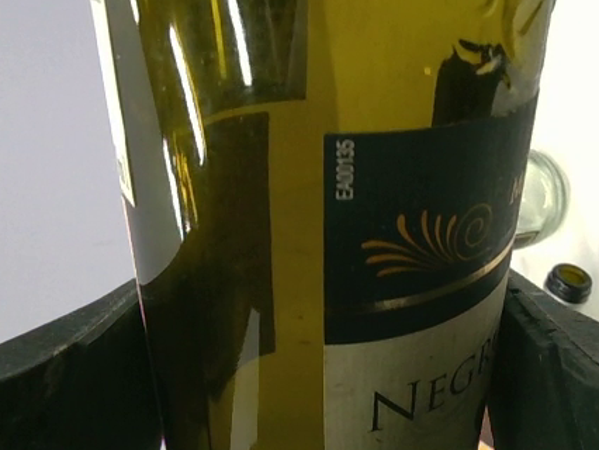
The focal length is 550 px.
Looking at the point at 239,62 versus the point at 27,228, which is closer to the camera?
the point at 239,62

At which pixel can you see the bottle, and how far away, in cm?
(328, 114), 7.2 cm

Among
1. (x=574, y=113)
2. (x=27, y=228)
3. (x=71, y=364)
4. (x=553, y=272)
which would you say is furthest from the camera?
(x=27, y=228)

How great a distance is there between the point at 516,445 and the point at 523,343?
0.078ft

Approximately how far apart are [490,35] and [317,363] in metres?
0.055

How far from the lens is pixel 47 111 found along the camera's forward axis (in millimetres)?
665

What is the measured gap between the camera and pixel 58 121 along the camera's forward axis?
668mm

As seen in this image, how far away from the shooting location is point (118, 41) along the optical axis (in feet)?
0.254

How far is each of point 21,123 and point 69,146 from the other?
0.182 feet

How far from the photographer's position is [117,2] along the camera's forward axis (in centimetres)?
7.5

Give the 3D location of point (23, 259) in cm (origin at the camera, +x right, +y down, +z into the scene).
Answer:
(-30.2, 3.7, 64.1)

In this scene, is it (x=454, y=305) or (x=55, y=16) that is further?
(x=55, y=16)

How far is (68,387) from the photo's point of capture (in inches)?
3.68

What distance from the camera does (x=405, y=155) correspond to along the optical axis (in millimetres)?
75

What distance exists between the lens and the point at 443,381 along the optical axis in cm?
9.3

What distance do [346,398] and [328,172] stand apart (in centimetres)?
3.8

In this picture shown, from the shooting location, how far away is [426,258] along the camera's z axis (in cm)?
8.2

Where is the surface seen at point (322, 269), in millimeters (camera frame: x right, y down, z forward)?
(4, 6, 81)
